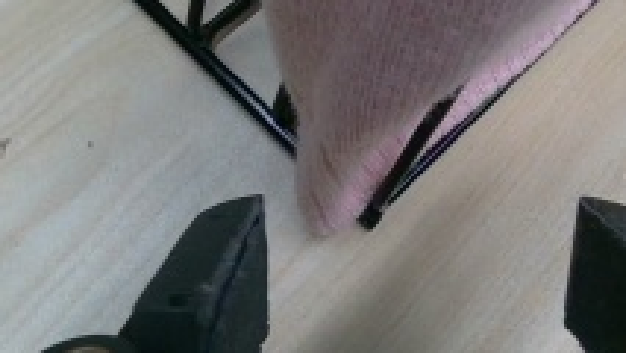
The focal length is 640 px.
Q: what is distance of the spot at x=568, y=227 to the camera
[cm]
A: 15.2 centimeters
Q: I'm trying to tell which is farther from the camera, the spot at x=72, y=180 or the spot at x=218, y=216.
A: the spot at x=72, y=180
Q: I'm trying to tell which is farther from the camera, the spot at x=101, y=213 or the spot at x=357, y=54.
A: the spot at x=101, y=213
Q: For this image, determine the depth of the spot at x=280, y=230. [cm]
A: 15.4 centimeters
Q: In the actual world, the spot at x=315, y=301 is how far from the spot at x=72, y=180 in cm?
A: 6.6 centimeters
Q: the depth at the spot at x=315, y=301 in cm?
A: 14.9 centimeters
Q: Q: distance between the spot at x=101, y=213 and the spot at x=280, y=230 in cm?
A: 4.3 centimeters
